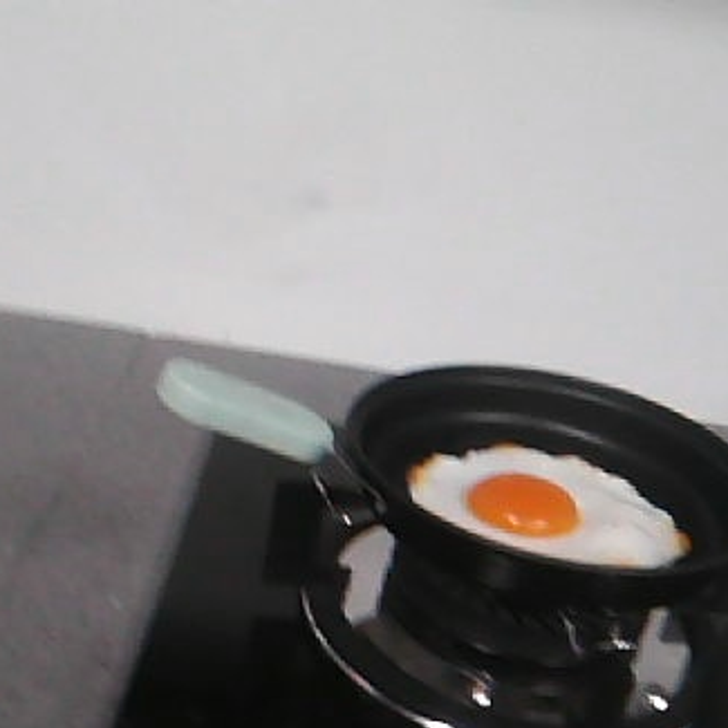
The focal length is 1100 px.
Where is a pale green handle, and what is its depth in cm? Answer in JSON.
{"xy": [247, 411], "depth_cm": 37.4}
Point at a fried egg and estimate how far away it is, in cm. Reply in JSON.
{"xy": [545, 507], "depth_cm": 41.5}
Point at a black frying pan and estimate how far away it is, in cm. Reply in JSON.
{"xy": [514, 404], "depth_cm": 50.8}
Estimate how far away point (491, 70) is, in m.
0.622
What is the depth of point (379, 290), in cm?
69.1
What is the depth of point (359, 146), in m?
0.646
